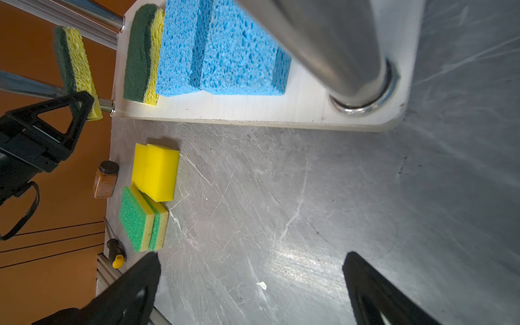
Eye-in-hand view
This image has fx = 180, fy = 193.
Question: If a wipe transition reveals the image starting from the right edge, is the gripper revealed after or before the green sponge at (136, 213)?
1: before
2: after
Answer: 1

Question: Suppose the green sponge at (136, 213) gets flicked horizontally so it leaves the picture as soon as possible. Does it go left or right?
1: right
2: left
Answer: 2

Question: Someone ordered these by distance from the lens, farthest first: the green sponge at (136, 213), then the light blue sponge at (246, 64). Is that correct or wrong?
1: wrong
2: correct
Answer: 2

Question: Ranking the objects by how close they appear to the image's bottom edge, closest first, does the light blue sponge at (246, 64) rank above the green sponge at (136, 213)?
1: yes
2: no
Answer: 2

